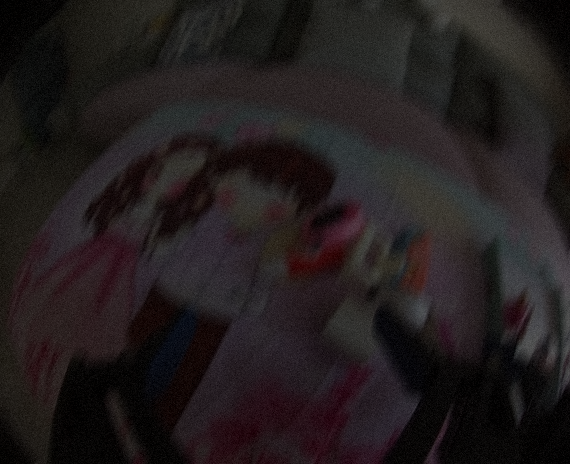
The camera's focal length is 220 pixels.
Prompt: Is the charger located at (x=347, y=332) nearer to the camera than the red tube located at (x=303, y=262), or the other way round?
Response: charger

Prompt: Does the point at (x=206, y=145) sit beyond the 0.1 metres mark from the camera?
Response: yes

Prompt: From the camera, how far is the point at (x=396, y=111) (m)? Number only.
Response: 0.421

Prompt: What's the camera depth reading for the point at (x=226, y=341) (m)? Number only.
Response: 0.153

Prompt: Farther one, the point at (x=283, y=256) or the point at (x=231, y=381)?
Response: point at (x=283, y=256)

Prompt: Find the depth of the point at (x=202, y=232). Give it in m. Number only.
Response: 0.203

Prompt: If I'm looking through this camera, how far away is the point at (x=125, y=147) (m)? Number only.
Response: 0.267

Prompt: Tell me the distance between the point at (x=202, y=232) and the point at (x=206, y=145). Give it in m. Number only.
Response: 0.139

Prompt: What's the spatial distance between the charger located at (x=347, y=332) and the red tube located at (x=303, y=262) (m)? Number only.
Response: 0.066

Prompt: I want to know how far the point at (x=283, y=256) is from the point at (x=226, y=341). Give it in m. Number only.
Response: 0.083

